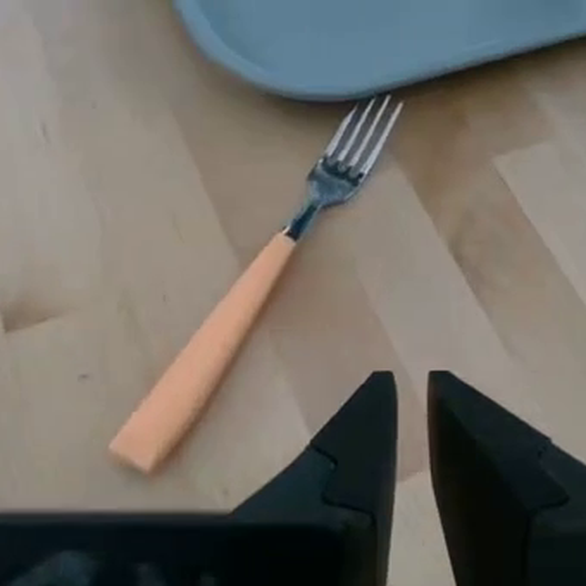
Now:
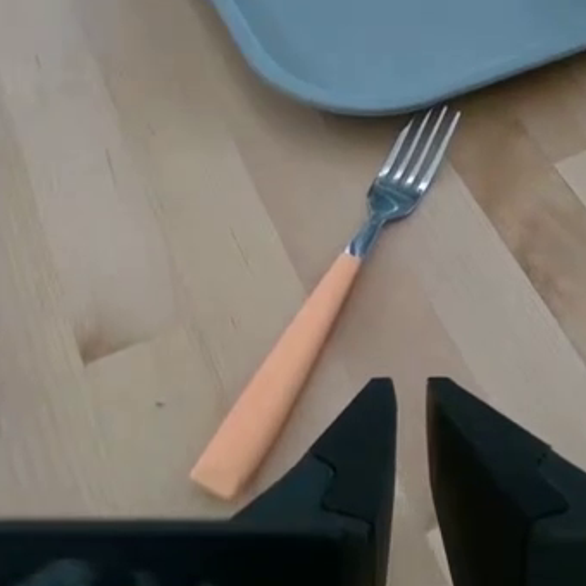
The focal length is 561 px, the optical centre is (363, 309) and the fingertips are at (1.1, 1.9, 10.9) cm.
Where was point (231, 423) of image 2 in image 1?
[157, 395]
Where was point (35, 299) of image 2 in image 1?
out of view
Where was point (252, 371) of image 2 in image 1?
[181, 345]
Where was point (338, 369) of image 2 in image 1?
[268, 345]
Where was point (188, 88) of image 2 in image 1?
[132, 62]
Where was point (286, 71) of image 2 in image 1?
[233, 51]
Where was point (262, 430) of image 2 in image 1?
[189, 402]
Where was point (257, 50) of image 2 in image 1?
[205, 29]
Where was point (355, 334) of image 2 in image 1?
[287, 313]
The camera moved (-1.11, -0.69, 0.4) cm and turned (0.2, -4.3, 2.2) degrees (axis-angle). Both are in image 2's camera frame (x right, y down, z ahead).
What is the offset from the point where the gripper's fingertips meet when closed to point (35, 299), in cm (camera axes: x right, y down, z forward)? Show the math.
Same point in image 1: out of view, so can't triangulate
Depth ≈ 23.5 cm
Right of the camera ≈ -13.9 cm
Down from the camera ≈ -0.4 cm
Offset = (right, down, depth) - fingertips = (-13.9, -0.4, 23.5) - (1.1, 1.9, 10.9) = (-15.0, -2.3, 12.6) cm
Between the fingers? no
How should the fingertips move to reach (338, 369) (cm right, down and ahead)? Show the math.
Same point in image 1: (268, 345)
Lens distortion: small
Without the rotation = (268, 345) rotated by (-0.2, 4.3, -2.2) degrees = (312, 349)
Disparity in x = 312 - 338 = -26 px
Pixels from centre = 312 - 363 = -51 px
Depth = (focal length · move right - pixels from centre · move ahead) / disparity = (561 · (-1.11) - (-51) · 0.4) / (-26) = (-622.71 - (-20.4)) / (-26) = -602.31 / (-26) = 23.2 cm
Right of the camera = (x - centre x) · depth / focal length = (338 - 363) · 23.2 / 561 = -1.0 cm
Down from the camera = (y - centre y) · depth / focal length = (369 - 309) · 23.2 / 561 = 2.5 cm
Offset = (right, down, depth) - fingertips = (-1.0, 2.5, 23.2) - (1.1, 1.9, 10.9) = (-2.1, 0.6, 12.3) cm
Between the fingers? no
